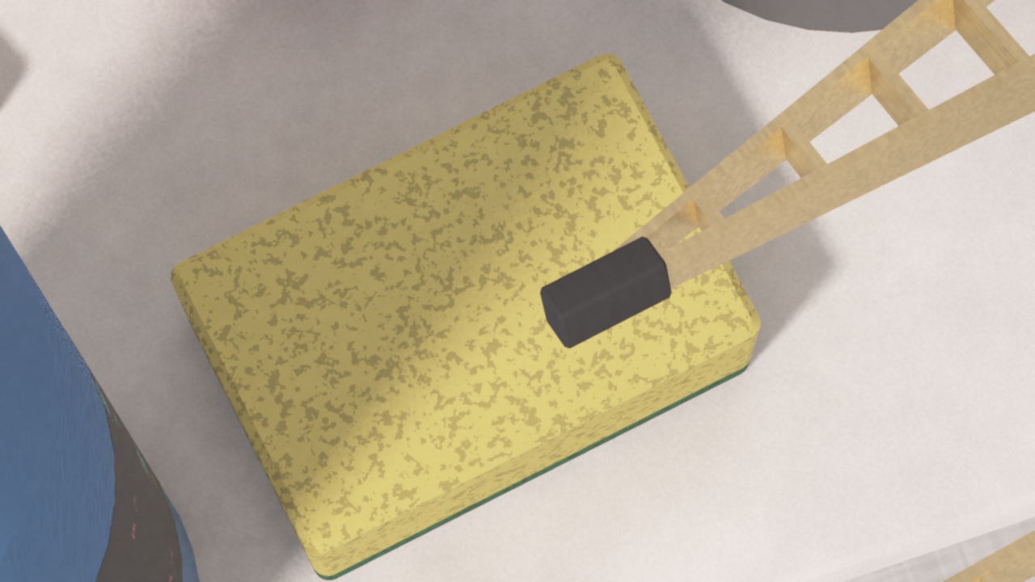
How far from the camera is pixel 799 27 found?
2.491ft

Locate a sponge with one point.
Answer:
(442, 322)

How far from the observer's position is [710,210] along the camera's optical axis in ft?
1.527

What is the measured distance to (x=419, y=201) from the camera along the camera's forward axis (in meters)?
0.709

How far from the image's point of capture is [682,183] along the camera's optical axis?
0.711 metres

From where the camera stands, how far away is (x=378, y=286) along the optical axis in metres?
0.706

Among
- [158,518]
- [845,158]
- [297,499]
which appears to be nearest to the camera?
[845,158]

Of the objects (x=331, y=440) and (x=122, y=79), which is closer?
(x=331, y=440)

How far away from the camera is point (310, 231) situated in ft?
2.323

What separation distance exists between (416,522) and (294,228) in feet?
0.215

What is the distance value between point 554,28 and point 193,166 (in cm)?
8.4

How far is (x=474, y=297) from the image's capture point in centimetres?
70.5

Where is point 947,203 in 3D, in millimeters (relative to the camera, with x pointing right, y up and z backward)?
(93, 19, -751)

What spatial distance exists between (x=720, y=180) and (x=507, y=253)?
0.788 ft

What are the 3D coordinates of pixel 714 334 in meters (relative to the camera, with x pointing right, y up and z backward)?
(0.040, -0.009, -0.703)

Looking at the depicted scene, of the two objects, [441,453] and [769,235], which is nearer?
[769,235]

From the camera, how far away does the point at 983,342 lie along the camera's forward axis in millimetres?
744

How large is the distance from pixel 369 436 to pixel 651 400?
0.060 meters
